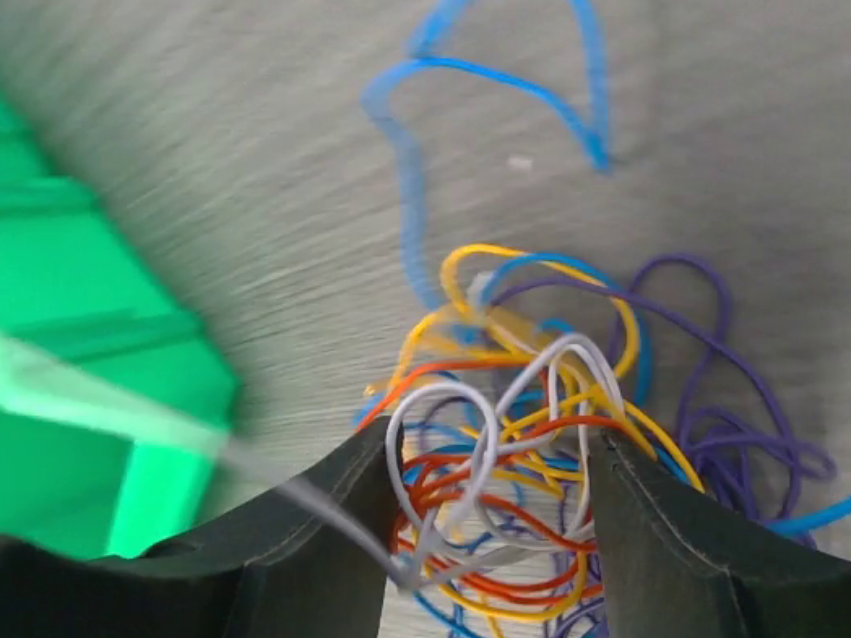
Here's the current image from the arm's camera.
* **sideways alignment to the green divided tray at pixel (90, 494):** 19.6 centimeters to the left
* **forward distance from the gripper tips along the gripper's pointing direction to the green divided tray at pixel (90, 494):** 6.2 centimeters
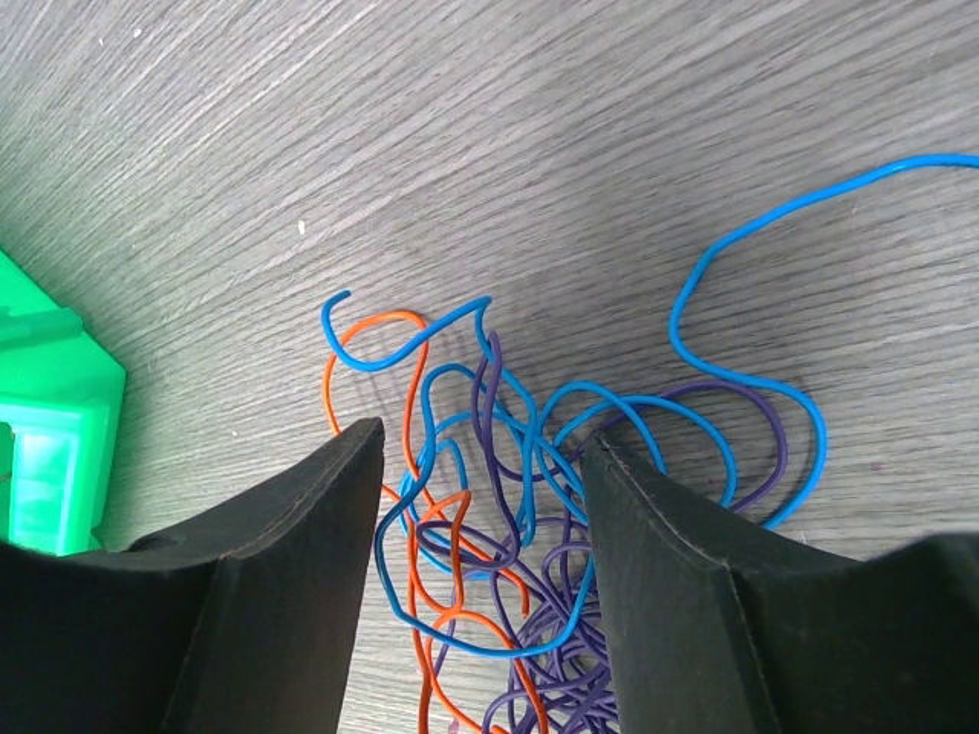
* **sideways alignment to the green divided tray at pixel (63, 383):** 16.4 centimeters to the left
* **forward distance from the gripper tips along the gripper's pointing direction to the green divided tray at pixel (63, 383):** 6.0 centimeters
